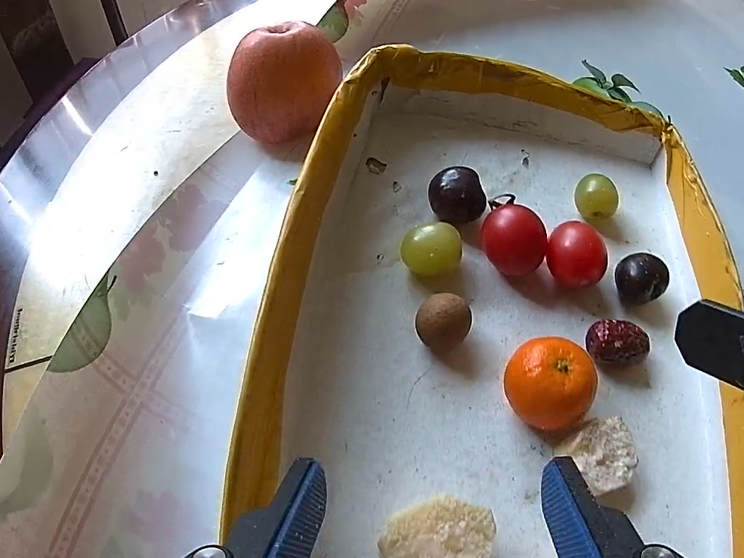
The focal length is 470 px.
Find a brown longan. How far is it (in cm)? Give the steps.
Position in the image: (443, 320)
Edge pixels: (422, 342), (465, 299)
Size in the image = sqrt((465 - 422)^2 + (342 - 299)^2) = 61 px
Real size ≈ 2.3 cm
Depth = focal length * real size / size in the image = 470 * 2.3 / 61 = 17.7 cm
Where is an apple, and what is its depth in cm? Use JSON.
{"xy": [283, 81], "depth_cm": 19.9}
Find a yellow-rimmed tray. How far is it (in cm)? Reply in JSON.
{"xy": [275, 320], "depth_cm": 14.5}
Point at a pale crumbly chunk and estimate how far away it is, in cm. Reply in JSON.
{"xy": [436, 545], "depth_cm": 12.6}
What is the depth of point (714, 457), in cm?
17.8
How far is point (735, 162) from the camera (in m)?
0.27
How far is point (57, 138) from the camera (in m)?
0.28
